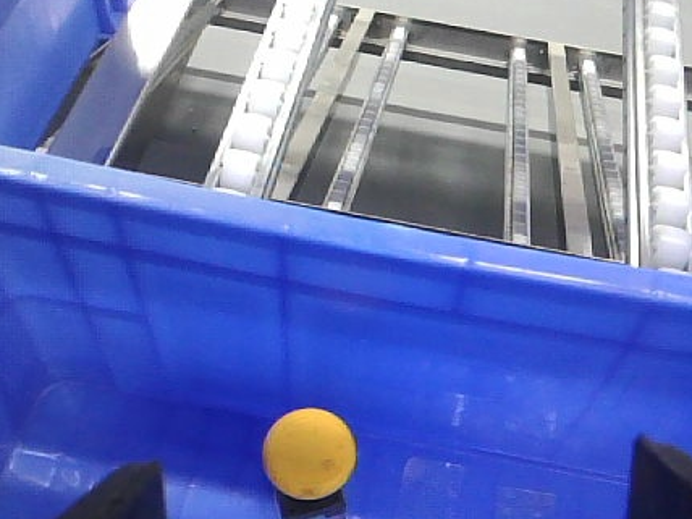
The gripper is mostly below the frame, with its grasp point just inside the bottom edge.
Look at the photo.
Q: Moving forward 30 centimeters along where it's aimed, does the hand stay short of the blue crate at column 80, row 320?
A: No
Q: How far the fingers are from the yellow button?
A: 22.0 centimeters
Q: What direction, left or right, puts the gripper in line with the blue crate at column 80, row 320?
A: Left
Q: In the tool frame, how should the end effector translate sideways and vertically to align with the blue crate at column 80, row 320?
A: 14.3 centimeters left; 6.9 centimeters down
